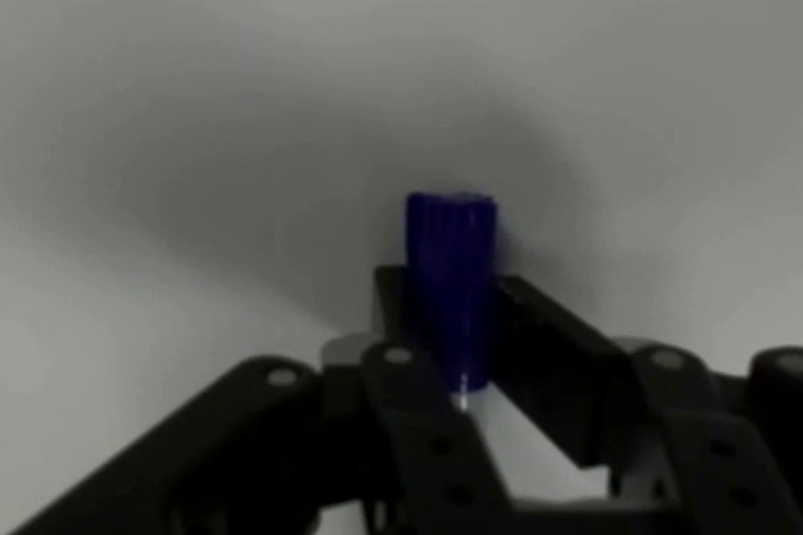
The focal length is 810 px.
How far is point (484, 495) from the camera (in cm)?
8.9
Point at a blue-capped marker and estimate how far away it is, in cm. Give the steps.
Position in the image: (450, 220)
Opposite edges: (408, 292), (491, 294)
Apparent size = √((491 − 408)² + (294 − 292)²) = 83 px
Actual size ≈ 1.6 cm
Distance = focal length × actual size / apparent size = 810 × 1.6 / 83 = 15.6 cm
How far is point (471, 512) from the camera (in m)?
0.09
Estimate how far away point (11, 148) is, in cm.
16.9
